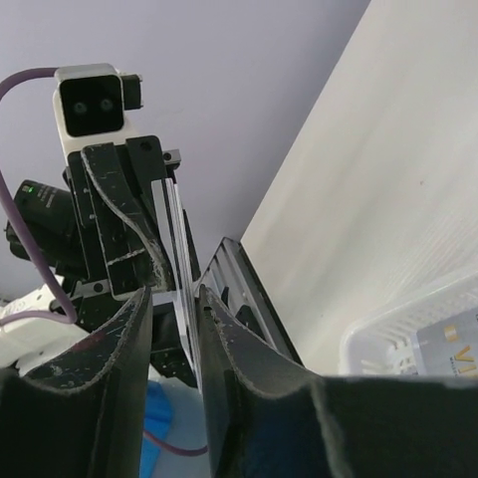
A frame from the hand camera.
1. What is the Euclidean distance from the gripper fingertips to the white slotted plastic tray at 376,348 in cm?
approx 24.4 cm
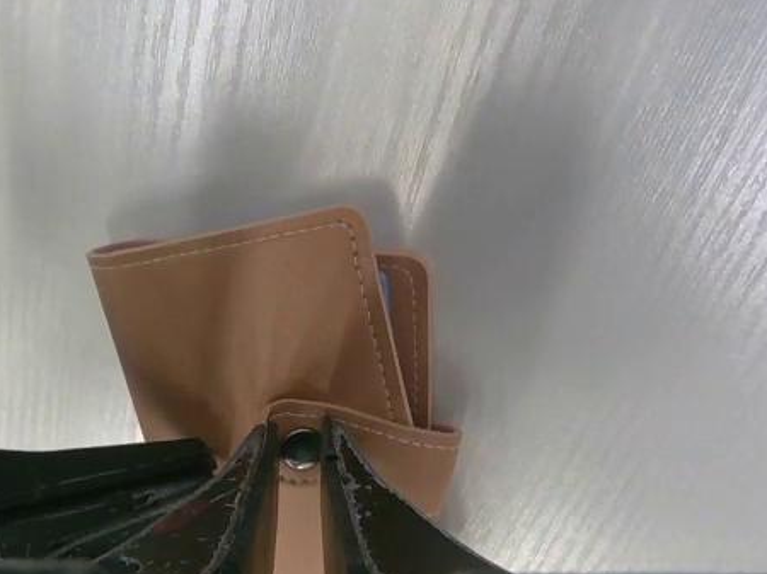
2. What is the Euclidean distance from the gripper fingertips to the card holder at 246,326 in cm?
approx 2.7 cm
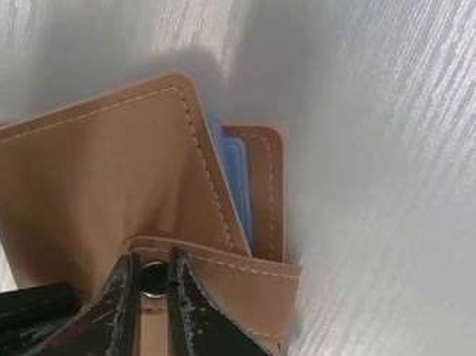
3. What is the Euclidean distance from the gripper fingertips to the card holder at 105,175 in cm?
approx 2.7 cm
